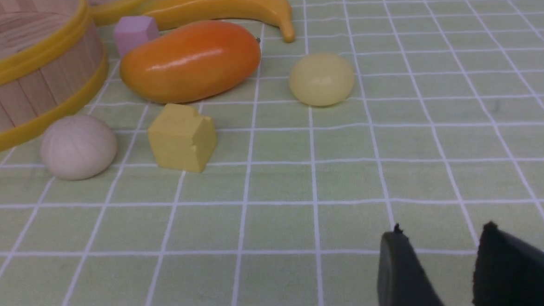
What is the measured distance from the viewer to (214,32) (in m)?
0.364

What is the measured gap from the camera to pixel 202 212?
0.287 metres

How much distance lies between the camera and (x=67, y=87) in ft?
1.209

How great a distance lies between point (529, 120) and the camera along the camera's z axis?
337 mm

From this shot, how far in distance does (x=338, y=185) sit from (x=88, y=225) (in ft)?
0.568

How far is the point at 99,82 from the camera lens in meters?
0.406

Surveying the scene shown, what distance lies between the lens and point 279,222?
0.278 metres

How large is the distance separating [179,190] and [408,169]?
0.547 feet

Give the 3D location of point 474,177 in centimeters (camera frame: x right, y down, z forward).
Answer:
(14.2, 1.7, 29.7)

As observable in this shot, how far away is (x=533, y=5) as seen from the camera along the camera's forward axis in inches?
19.03

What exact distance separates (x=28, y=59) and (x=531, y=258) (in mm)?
355

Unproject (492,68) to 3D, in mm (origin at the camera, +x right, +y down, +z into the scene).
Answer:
(206, -79, 396)

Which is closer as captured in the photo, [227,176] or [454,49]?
[227,176]

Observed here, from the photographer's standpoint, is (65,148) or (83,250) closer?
(83,250)

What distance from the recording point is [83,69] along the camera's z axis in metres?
0.382

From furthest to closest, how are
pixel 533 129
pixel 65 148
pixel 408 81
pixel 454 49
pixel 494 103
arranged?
pixel 454 49, pixel 408 81, pixel 494 103, pixel 533 129, pixel 65 148

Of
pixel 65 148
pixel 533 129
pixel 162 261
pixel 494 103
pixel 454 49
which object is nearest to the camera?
pixel 162 261

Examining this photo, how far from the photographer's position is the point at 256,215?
28.3cm

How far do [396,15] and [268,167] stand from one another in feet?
0.916

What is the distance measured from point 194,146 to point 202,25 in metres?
0.128

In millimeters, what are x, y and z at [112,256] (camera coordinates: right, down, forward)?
(-100, 65, 266)

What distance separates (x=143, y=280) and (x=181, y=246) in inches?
1.18

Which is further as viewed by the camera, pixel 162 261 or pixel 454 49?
pixel 454 49
